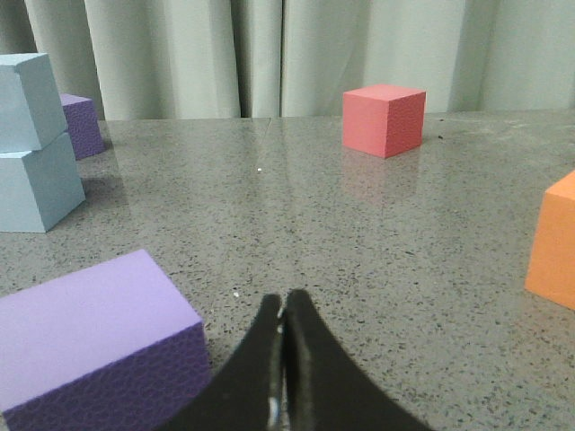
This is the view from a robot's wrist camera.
i need the depth for the large purple block at column 91, row 345
Answer: about 0.144 meters
Who is nearer to the camera, point column 46, row 49 or point column 64, row 154?
Answer: point column 64, row 154
Depth estimate for point column 18, row 305, please.
Answer: about 0.164 meters
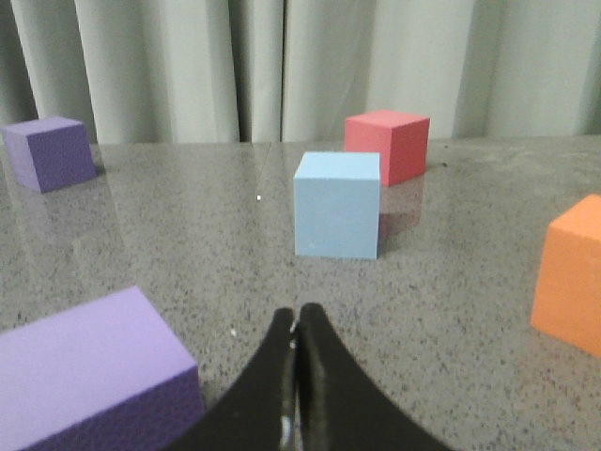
i need the depth for the lilac cube at column 89, row 376
Answer: about 0.150 meters
Who is nearer to the camera, point column 529, row 169 or the orange cube at column 571, row 272?
Answer: the orange cube at column 571, row 272
Depth estimate for the red cube at column 387, row 146, please.
Answer: about 0.450 meters
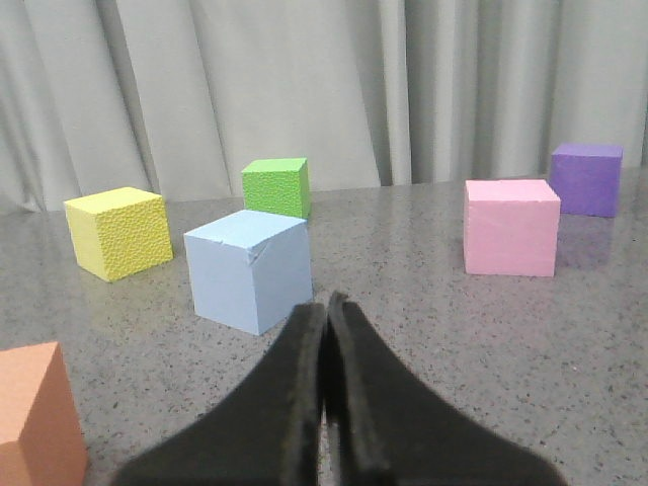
i need the depth for the green cube at column 275, row 186
Answer: about 0.507 meters
Who is nearer to the camera, the pink cube at column 510, row 227 or the orange cube at column 35, row 420?
Answer: the orange cube
Depth estimate for the yellow cube at column 117, row 232, please.
Answer: about 0.409 meters
